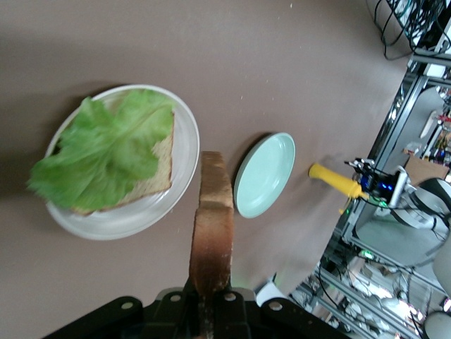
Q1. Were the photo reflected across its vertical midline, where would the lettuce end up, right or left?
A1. right

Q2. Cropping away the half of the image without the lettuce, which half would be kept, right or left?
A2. left

